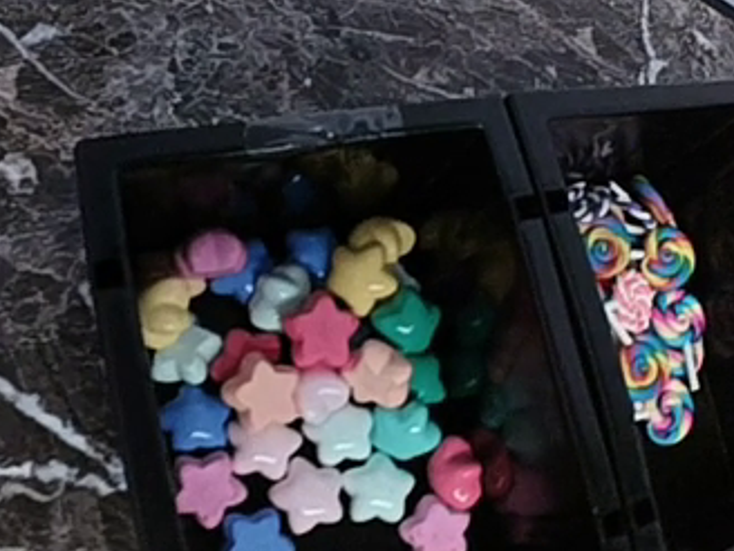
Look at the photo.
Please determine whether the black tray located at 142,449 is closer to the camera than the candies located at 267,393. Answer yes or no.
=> yes
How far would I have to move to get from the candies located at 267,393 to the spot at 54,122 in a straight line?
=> approximately 12.5 cm
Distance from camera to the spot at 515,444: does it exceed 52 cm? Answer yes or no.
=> no
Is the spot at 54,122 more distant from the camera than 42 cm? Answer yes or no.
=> no
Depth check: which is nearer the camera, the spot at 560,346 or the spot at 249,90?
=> the spot at 560,346
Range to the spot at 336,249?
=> approximately 25.1 cm
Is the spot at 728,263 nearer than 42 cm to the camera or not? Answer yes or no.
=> yes
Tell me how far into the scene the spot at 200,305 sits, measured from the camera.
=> approximately 24.4 cm
